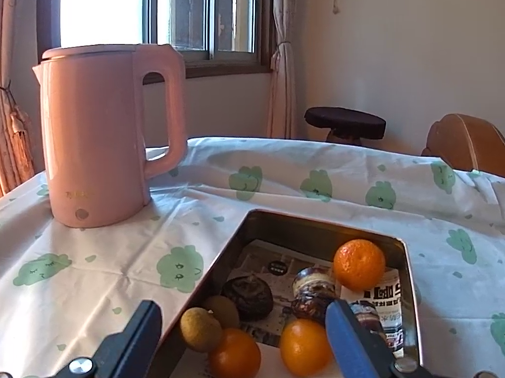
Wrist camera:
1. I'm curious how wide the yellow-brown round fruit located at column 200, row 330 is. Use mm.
I'd say 27 millimetres.
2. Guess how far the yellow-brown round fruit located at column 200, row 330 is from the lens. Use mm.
Its depth is about 166 millimetres.
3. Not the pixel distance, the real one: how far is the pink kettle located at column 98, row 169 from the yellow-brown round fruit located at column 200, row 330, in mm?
Roughly 239 millimetres in a straight line.
